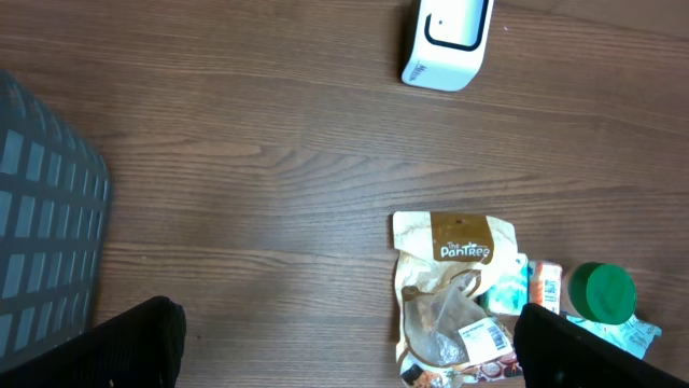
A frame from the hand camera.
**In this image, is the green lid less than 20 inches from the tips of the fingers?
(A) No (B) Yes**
(B)

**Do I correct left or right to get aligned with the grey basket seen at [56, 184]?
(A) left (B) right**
(A)

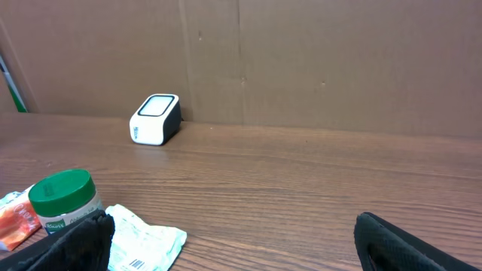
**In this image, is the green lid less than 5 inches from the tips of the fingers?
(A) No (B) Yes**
(A)

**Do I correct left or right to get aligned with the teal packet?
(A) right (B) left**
(B)

